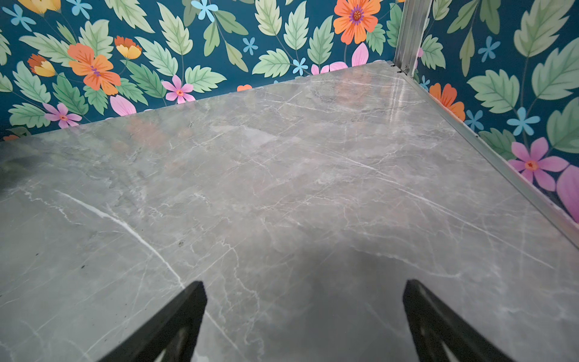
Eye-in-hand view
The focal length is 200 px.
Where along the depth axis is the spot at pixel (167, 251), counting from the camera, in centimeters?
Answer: 20.5
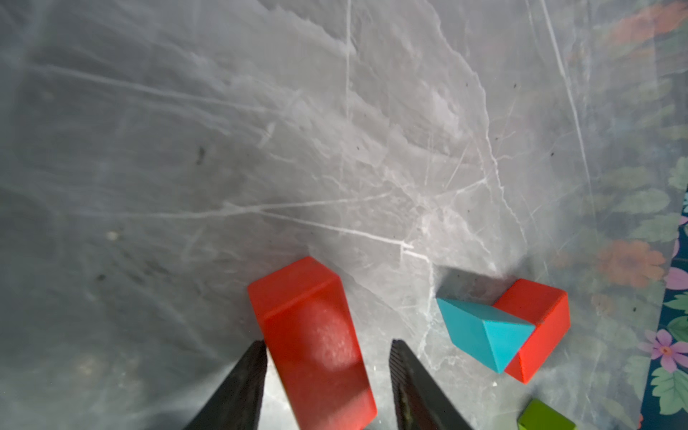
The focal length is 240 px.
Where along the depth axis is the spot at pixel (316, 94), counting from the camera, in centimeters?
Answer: 10.3
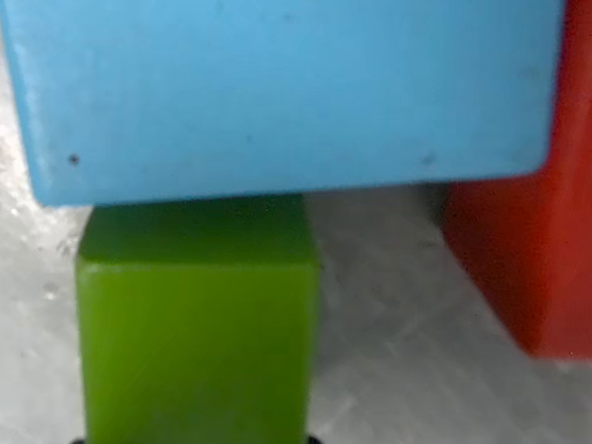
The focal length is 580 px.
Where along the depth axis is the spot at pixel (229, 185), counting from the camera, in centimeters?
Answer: 6.2
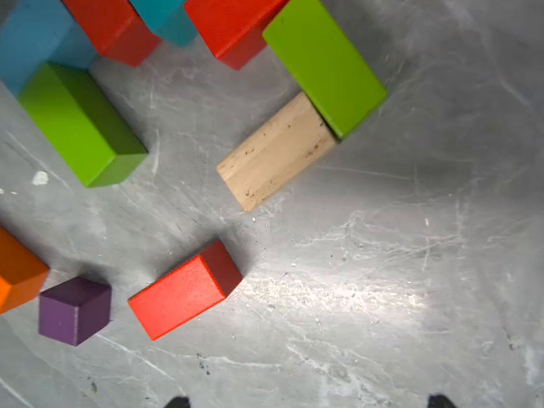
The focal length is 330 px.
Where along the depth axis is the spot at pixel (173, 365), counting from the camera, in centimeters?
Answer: 23.9
